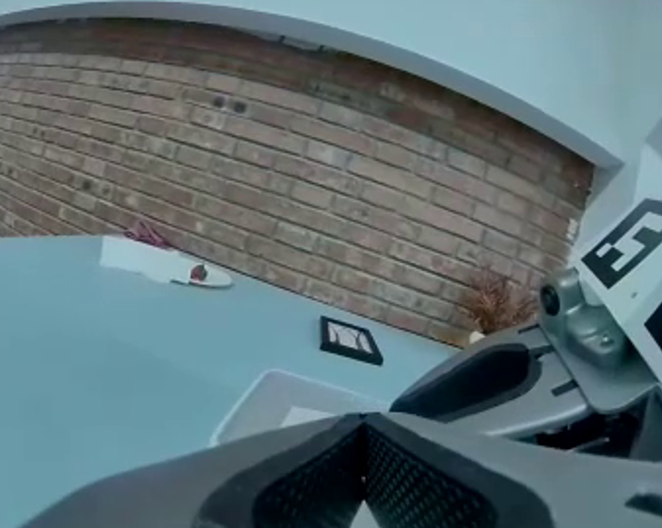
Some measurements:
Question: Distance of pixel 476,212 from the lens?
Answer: Its depth is about 756 mm.

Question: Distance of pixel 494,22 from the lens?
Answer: Its depth is about 580 mm.

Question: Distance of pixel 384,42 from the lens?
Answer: Its depth is about 610 mm.

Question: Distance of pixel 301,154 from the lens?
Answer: Its depth is about 779 mm.

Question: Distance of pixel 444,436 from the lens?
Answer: Its depth is about 85 mm.

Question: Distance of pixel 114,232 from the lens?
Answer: Its depth is about 839 mm.

